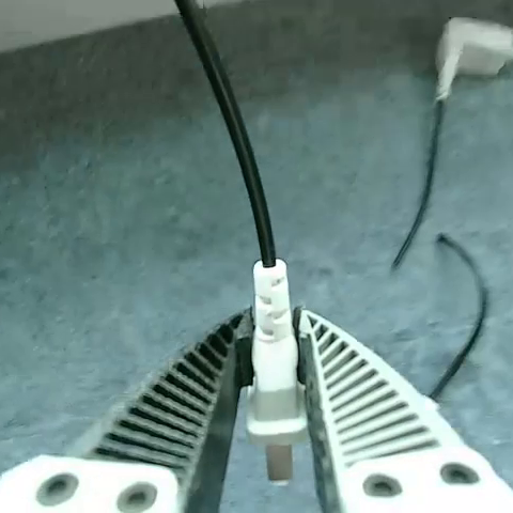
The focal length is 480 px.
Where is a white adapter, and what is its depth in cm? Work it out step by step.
Pixel: (278, 419)
Endpoints: (277, 260), (277, 481)
Apparent span = 481 - 260 = 221 px
True span ≈ 6.0 cm
Depth = focal length · true span / apparent span = 480 · 6.0 / 221 = 13.0 cm
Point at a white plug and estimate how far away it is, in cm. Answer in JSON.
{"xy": [475, 47], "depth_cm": 34.2}
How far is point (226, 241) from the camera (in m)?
0.337
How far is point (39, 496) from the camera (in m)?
0.069
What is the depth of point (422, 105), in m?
0.362
